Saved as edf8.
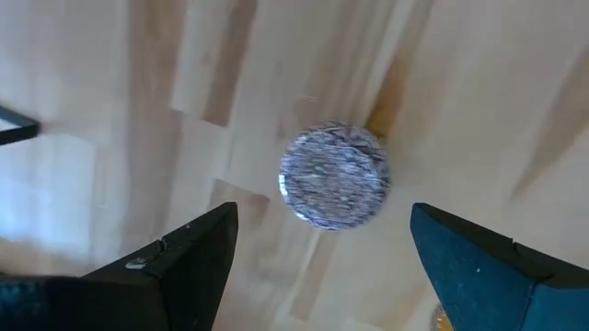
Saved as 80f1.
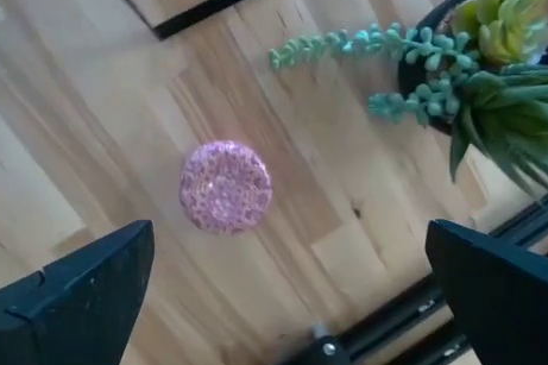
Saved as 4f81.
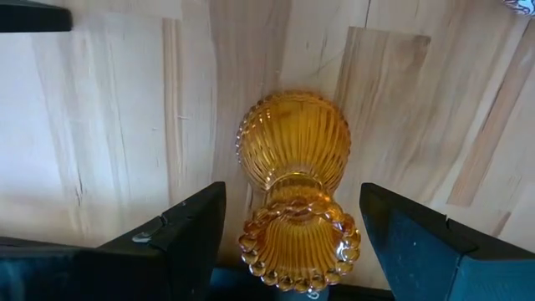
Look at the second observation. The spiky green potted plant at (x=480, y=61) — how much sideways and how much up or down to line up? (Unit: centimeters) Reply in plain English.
12.2 cm to the right and 3.4 cm up, then it's aligned.
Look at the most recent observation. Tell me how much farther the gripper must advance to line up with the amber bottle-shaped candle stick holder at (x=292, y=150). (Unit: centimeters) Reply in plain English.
Looks like 2.7 cm.
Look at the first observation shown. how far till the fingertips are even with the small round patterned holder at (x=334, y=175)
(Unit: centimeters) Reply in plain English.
Estimated 5.9 cm.
